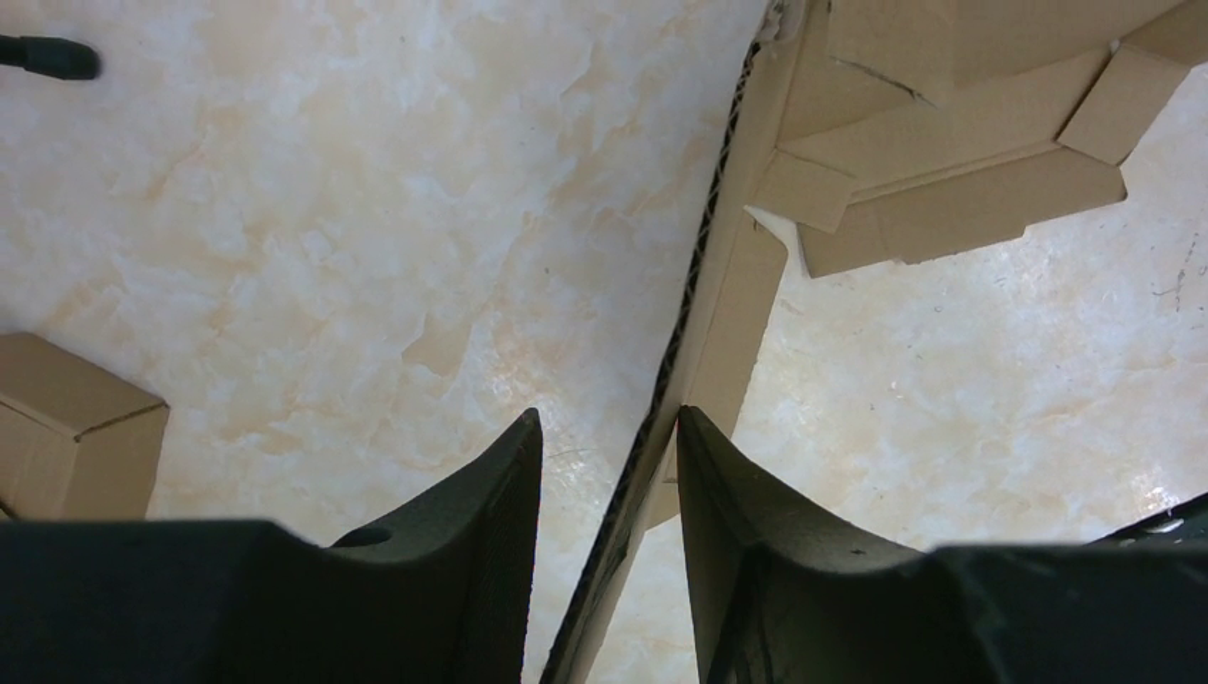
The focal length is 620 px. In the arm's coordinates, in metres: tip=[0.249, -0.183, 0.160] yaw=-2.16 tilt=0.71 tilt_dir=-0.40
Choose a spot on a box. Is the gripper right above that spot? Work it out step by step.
Box: pixel (81, 421)
Where the gripper would land: (662, 330)
Error right in the picture ≈ -0.282 m
Error up in the picture ≈ -0.046 m
Picture right, in the arm's axes = (cos(yaw), sin(yaw)) = (cos(-2.16), sin(-2.16)) = (-0.556, -0.831)
Picture up, in the arm's axes = (-sin(yaw), cos(yaw)) = (0.831, -0.556)
Move = error right × picture right + error up × picture up = -0.282 × (-0.556, -0.831) + (-0.046) × (0.831, -0.556) = (0.119, 0.260) m
Goal = tip + move = (0.249, -0.183) + (0.119, 0.260) = (0.368, 0.077) m
Length of the move = √(0.119² + 0.260²) = 0.286 m
Lined up (within 0.02 m)? 0.286 ≥ 0.02, so no
